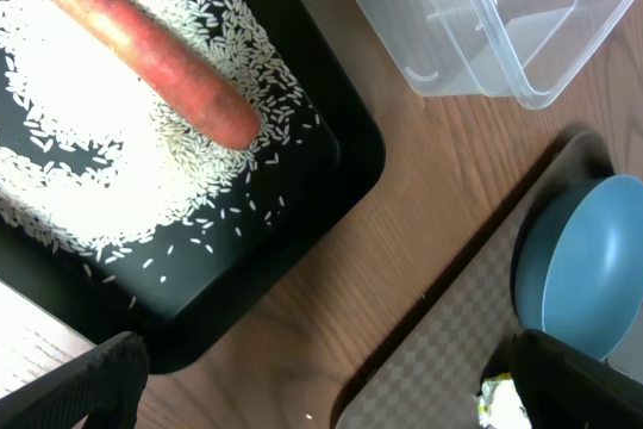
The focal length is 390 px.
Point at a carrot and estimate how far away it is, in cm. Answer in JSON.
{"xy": [199, 94], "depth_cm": 19.0}
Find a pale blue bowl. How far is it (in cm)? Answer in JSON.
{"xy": [587, 252], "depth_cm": 42.8}
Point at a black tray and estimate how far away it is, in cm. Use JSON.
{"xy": [182, 319], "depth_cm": 22.9}
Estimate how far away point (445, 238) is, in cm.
33.3
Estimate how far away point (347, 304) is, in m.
0.30
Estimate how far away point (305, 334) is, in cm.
28.3
